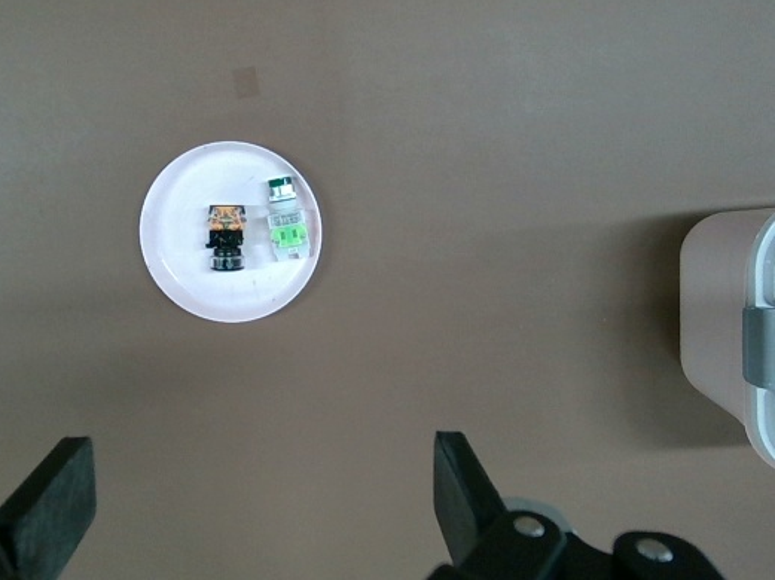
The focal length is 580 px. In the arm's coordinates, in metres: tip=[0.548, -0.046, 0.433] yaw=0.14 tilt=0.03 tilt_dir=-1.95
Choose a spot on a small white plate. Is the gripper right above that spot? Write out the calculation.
Small white plate: at (225, 171)
Going straight down, the gripper lands at: (300, 244)
Offset right in the picture ≈ -0.075 m
Offset up in the picture ≈ 0.074 m
Picture right, in the arm's axes = (cos(yaw), sin(yaw)) = (cos(0.14), sin(0.14)) = (0.990, 0.140)
Picture up, in the arm's axes = (-sin(yaw), cos(yaw)) = (-0.140, 0.990)
Move = offset right · picture right + offset up · picture up = -0.075 · (0.990, 0.140) + 0.074 · (-0.140, 0.990) = (-0.085, 0.063) m
New position = tip + move = (0.548, -0.046) + (-0.085, 0.063) = (0.463, 0.017) m
Length of the move = √((-0.085)² + 0.063²) = 0.106 m
Lined up (within 0.02 m)? 0.106 ≥ 0.02, so no
